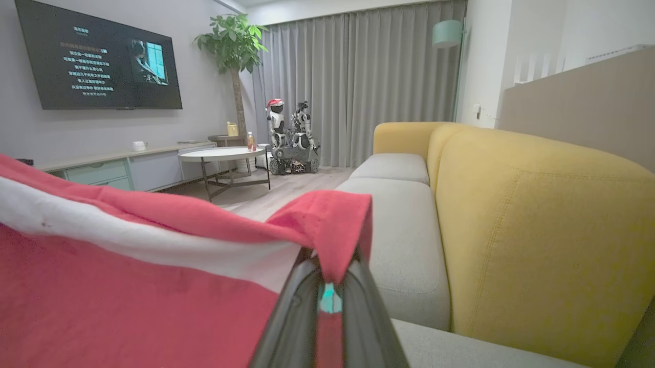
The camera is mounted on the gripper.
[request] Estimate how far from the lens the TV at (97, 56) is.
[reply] 1.95 m
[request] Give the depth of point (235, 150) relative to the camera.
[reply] 2.48 m
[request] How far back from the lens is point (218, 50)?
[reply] 3.10 m
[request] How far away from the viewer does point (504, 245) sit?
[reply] 0.46 m
